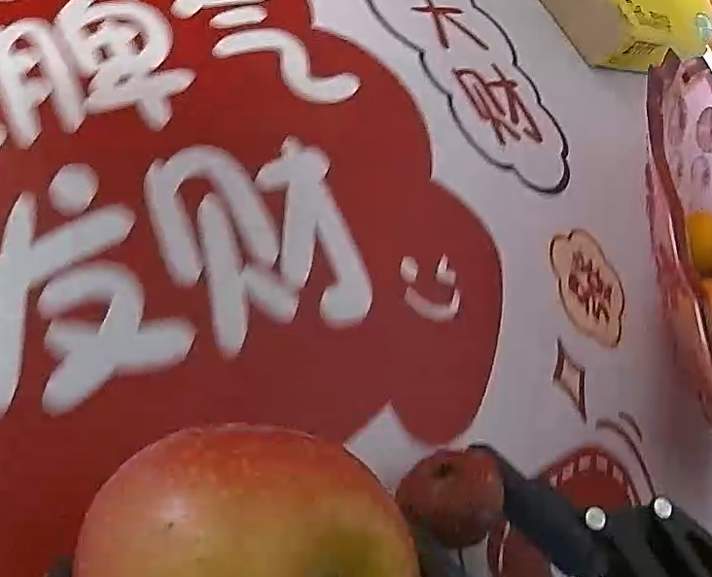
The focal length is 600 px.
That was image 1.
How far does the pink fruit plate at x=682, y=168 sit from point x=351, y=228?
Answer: Approx. 224 millimetres
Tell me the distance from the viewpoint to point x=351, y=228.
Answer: Approx. 225 millimetres
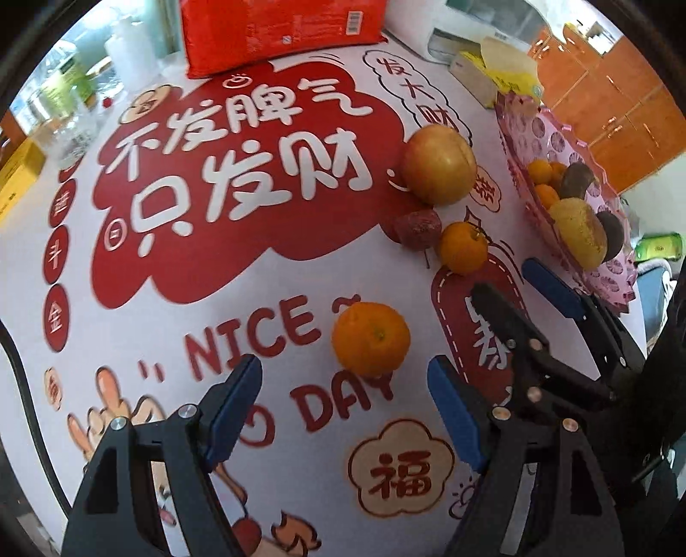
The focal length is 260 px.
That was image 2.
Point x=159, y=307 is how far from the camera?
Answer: Approx. 156 millimetres
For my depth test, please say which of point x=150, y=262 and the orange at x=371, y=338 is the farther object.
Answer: Point x=150, y=262
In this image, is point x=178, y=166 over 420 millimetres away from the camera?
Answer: No
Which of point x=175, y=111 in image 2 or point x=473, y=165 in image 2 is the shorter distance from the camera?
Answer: Point x=473, y=165 in image 2
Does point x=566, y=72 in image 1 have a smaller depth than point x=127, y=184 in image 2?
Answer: No
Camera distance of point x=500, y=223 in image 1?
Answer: Approx. 260 millimetres
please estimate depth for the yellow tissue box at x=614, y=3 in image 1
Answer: Approx. 324 millimetres
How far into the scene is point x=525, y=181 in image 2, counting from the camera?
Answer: Approx. 148 millimetres
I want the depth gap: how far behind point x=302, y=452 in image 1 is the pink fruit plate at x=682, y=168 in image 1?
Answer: Approx. 227 millimetres
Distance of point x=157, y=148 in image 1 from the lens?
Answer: Approx. 205 millimetres
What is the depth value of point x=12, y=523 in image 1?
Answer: Approx. 139 millimetres
